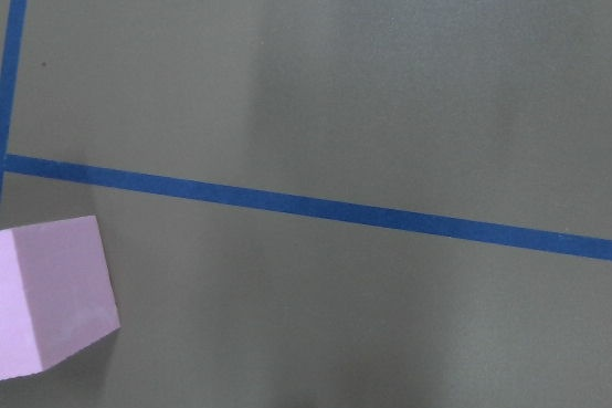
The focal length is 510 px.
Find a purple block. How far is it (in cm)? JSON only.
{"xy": [57, 302], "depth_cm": 23.0}
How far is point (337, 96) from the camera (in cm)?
26.7
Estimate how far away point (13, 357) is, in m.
0.209
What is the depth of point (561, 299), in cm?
25.7
